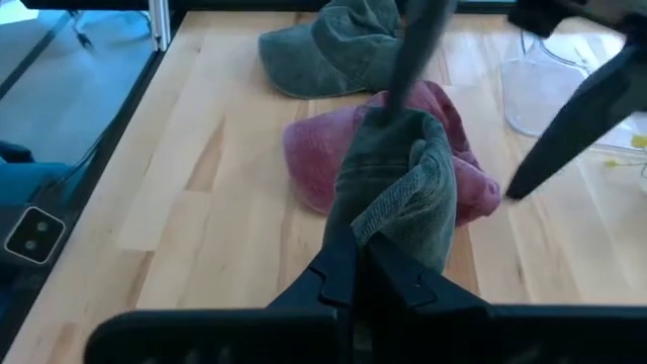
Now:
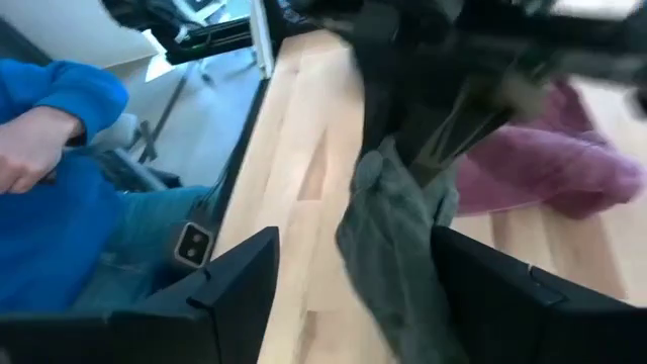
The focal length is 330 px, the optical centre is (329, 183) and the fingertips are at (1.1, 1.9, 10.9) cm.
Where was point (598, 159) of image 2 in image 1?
[472, 176]
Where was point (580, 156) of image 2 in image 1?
[459, 172]
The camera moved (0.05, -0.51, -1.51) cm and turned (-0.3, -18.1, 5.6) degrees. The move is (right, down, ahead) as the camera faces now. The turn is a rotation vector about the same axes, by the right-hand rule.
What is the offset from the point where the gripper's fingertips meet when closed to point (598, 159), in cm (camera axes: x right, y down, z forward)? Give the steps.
In image 1: (472, 176)
Lens distortion: small, but the point shifts too little to triangulate reliably
Estimated depth ≈ 24.8 cm
Right of the camera ≈ 20.5 cm
Down from the camera ≈ -1.9 cm
Offset = (right, down, depth) - fingertips = (20.5, -1.9, 24.8) - (1.1, 1.9, 10.9) = (19.4, -3.8, 13.9) cm
Between the fingers? no
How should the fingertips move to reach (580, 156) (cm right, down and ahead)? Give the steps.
In image 1: (459, 172)
Lens distortion: small, but the point shifts too little to triangulate reliably
Estimated depth ≈ 25.2 cm
Right of the camera ≈ 19.4 cm
Down from the camera ≈ -2.1 cm
Offset = (right, down, depth) - fingertips = (19.4, -2.1, 25.2) - (1.1, 1.9, 10.9) = (18.3, -4.0, 14.3) cm
Between the fingers? no
